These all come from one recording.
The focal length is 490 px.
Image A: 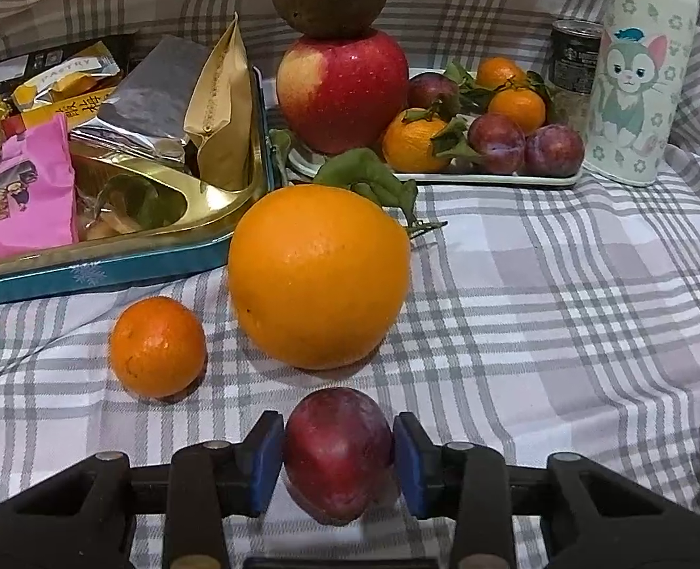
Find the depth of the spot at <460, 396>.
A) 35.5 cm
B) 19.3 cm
B)
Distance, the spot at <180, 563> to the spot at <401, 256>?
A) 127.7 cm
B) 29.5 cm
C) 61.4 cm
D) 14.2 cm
D)
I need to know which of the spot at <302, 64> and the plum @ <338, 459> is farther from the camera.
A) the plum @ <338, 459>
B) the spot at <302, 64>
B)
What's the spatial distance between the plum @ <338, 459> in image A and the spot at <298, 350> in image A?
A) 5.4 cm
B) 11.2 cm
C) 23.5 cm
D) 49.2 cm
A)
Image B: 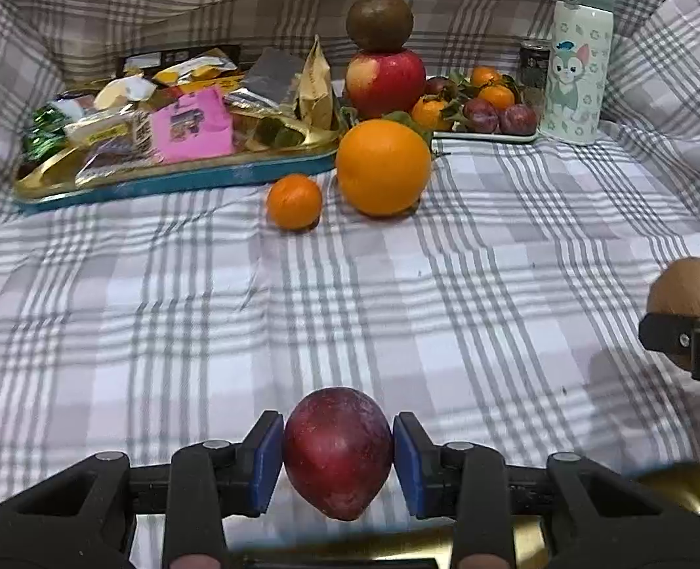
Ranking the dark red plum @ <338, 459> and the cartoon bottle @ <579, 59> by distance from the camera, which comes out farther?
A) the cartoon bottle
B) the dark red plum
A)
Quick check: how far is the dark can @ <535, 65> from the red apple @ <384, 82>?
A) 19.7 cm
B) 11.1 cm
A)
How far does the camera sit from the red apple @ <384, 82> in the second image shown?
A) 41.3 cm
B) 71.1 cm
A)
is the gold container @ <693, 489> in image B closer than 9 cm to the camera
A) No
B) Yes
A)
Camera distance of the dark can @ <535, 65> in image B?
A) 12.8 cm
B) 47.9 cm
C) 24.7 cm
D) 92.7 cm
B)
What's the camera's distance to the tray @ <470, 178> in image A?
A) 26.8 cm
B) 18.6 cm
A)
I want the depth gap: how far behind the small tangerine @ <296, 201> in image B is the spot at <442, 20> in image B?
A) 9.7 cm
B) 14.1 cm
B)
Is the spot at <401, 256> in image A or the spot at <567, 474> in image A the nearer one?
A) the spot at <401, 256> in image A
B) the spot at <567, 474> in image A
B)
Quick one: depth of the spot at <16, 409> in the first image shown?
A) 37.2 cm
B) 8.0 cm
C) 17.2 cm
C)
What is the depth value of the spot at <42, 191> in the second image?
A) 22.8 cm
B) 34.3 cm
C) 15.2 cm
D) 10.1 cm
B)
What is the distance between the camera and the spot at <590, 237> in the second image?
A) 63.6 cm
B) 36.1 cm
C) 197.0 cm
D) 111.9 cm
B)
